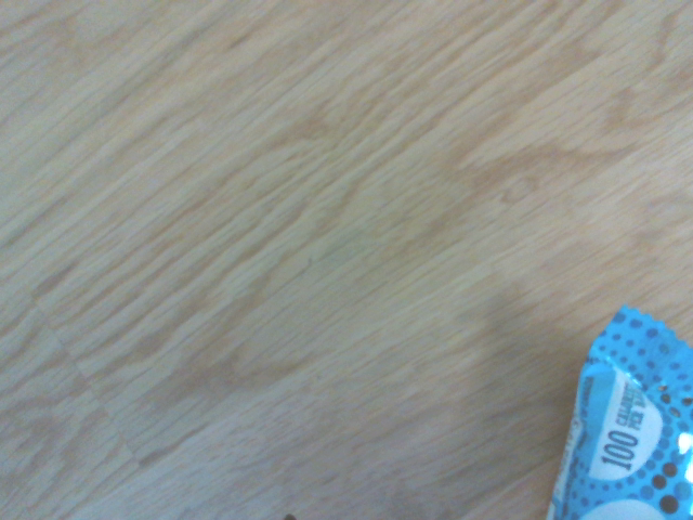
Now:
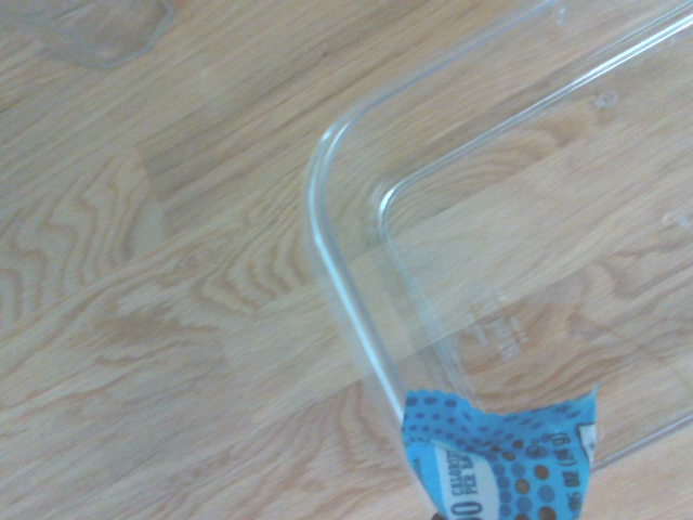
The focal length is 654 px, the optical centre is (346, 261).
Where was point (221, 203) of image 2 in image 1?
out of view
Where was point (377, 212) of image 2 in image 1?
out of view
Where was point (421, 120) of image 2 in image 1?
out of view
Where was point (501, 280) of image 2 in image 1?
out of view
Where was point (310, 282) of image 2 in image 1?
out of view
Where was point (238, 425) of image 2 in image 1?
out of view
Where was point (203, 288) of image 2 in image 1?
out of view
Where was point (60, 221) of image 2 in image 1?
out of view
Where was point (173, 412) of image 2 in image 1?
out of view
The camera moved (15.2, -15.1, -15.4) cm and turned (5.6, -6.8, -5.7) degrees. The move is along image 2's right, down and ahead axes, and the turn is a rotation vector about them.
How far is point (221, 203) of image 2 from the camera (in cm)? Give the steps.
Match in image 1: out of view, so can't triangulate
Depth by eye ≈ 31.6 cm
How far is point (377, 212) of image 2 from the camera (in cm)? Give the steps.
Match in image 1: out of view, so can't triangulate
Depth by eye ≈ 30.4 cm
